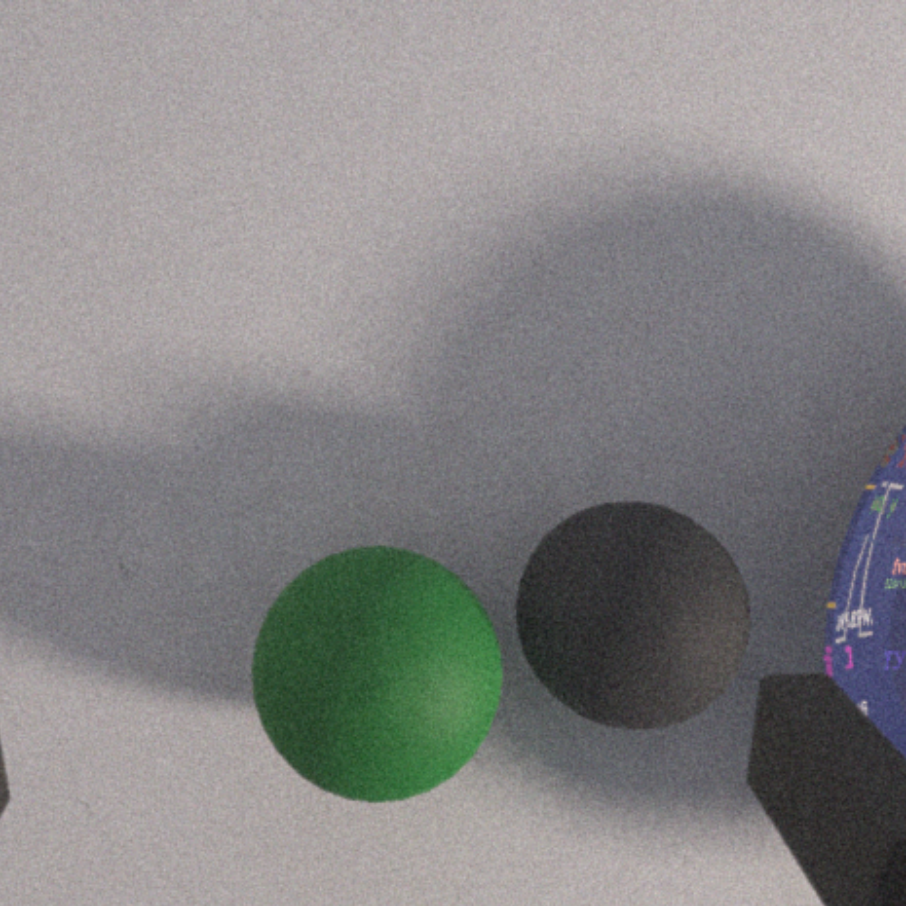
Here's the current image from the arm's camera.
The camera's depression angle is 82 deg.
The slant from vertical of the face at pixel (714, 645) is 65 deg.
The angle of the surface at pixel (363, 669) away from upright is 79 deg.
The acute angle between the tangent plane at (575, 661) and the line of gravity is 41 deg.
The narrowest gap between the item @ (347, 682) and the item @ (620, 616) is 0.5cm.
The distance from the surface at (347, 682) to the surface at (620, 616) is 4.4cm.
